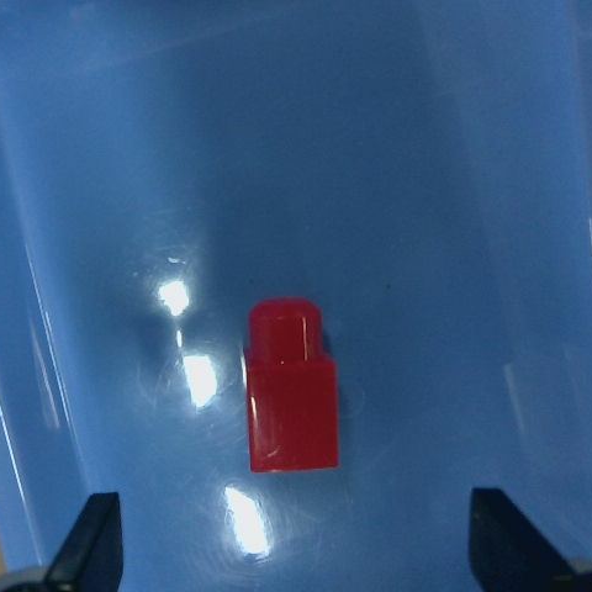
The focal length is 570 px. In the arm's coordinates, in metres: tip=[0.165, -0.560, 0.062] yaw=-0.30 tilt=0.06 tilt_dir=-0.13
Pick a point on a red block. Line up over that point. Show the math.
Red block: pixel (292, 400)
Going straight down, the gripper lands at: (278, 455)
Offset right in the image ~ 0.005 m
Offset up in the image ~ 0.019 m
Image right, in the arm's axes = (cos(yaw), sin(yaw)) = (cos(-0.30), sin(-0.30)) = (0.955, -0.296)
Image up, in the arm's axes = (-sin(yaw), cos(yaw)) = (0.296, 0.955)
Move = offset right * image right + offset up * image up = 0.005 * (0.955, -0.296) + 0.019 * (0.296, 0.955) = (0.010, 0.017) m
New position = tip + move = (0.165, -0.560) + (0.010, 0.017) = (0.175, -0.543) m
Length of the move = sqrt(0.010**2 + 0.017**2) = 0.01972 m
Lined up before moving (within 0.02 m)? 0.01972 < 0.02, so yes
